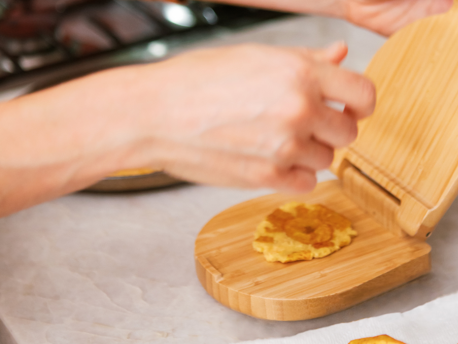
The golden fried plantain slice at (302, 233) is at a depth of 0.991 m.
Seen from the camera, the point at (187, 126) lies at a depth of 0.879 m.
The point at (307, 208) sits 1.021 m from the camera.
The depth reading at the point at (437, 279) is 0.992 m.
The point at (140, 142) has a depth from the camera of 0.889 m.
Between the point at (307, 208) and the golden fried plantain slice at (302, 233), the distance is 0.034 m.
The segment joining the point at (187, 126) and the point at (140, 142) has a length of 0.037 m.
